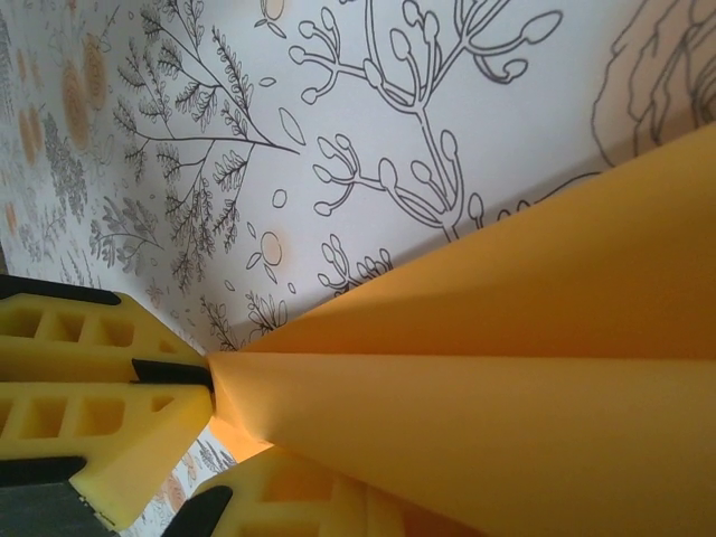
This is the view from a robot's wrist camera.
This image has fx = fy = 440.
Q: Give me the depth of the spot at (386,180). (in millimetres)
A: 79
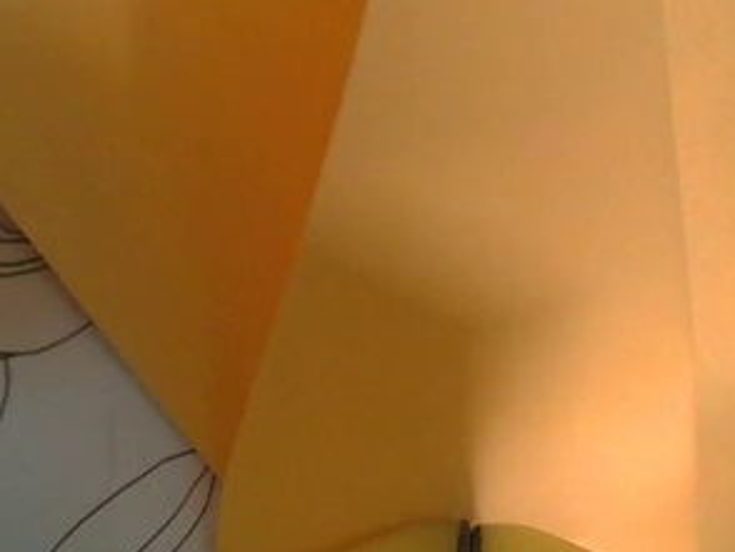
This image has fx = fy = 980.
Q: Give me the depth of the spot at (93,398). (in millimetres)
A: 75
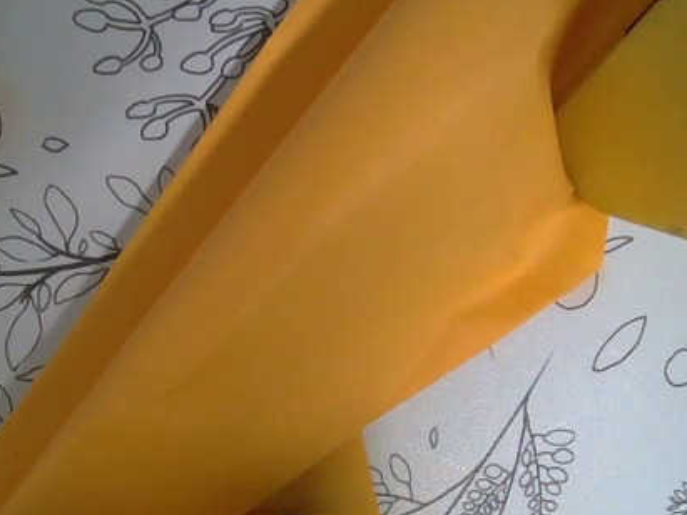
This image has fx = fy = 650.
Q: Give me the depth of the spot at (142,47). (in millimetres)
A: 90
